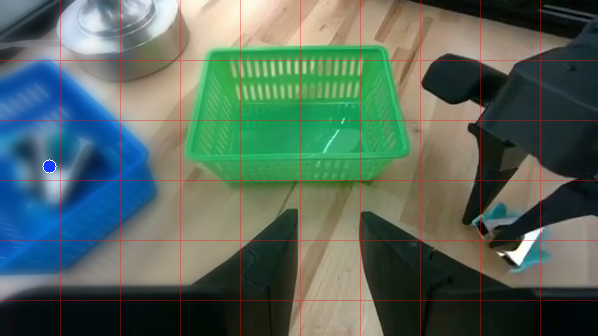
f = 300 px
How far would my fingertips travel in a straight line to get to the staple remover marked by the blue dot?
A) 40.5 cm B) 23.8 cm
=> B
